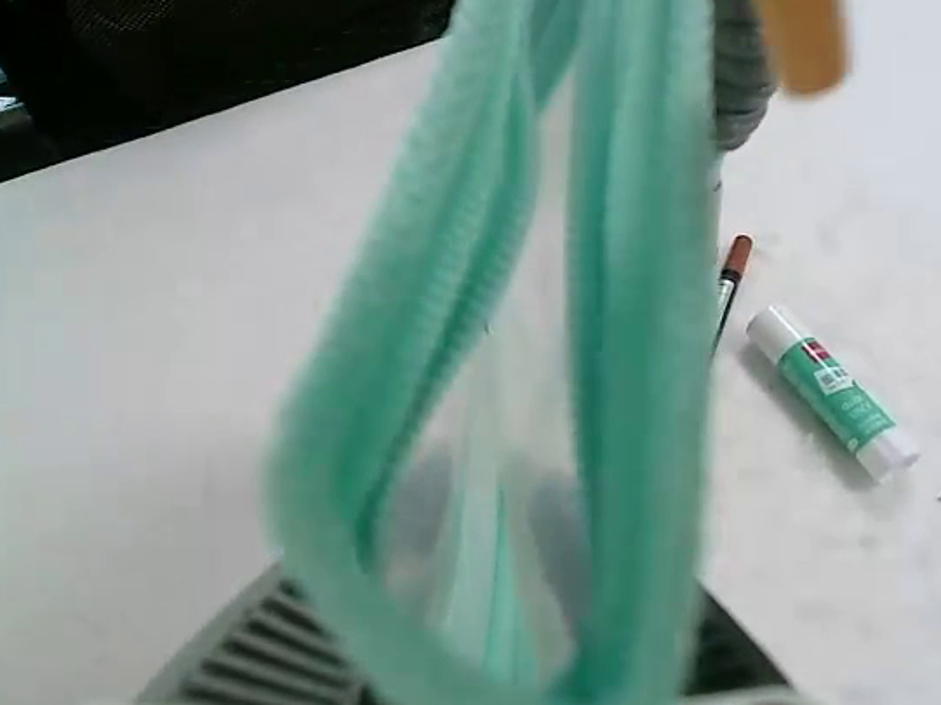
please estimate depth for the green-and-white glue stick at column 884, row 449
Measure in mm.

Looks like 289 millimetres.

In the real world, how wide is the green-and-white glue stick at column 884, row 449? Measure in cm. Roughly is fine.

Around 2 centimetres, I'd say.

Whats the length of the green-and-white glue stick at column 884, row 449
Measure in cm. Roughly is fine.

About 8 centimetres.

